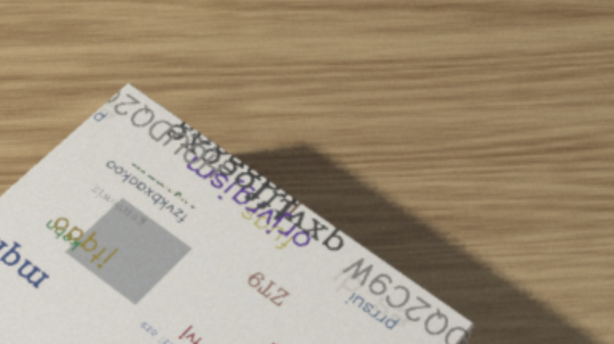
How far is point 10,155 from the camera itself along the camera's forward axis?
84.1cm

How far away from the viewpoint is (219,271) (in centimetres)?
71.4

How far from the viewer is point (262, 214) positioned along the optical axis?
0.73 meters

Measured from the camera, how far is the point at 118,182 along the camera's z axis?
0.74m

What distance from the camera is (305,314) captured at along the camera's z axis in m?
0.70

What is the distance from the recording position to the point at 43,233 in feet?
2.36

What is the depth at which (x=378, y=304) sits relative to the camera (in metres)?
0.71

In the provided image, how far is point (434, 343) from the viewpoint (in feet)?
2.30

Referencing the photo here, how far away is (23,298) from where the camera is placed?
0.70m
